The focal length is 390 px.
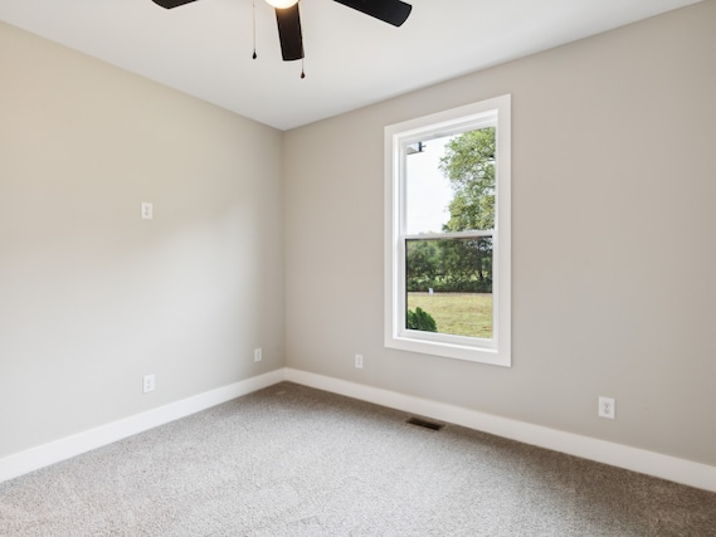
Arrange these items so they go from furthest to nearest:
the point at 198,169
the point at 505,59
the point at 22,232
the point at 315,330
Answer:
the point at 315,330 > the point at 198,169 > the point at 505,59 > the point at 22,232

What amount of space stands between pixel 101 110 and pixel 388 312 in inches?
97.6

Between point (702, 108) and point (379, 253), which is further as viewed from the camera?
point (379, 253)

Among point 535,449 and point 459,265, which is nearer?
point 535,449

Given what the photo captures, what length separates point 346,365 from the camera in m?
3.49

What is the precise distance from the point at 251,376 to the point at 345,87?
8.55 ft

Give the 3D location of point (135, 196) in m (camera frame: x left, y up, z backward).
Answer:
(1.57, 0.51, -2.71)

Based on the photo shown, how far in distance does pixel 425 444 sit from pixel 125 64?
322 centimetres

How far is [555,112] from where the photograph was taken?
2453 millimetres

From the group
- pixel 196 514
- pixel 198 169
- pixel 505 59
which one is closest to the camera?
pixel 196 514

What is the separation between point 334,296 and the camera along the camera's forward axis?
11.7ft

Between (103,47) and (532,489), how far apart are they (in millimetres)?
3558

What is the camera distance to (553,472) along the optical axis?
2.22m

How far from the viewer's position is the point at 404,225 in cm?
322

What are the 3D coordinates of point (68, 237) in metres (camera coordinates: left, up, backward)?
(1.80, 0.20, -2.39)

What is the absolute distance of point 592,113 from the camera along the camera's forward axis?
2.33 metres

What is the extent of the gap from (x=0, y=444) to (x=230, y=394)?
1528 mm

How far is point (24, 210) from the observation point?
221 cm

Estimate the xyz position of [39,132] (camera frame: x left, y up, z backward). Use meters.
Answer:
(1.87, 0.80, -2.26)

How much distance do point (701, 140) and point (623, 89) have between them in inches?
19.0

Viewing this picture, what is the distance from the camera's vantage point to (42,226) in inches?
89.4

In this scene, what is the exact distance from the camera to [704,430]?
2.06m

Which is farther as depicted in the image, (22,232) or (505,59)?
(505,59)
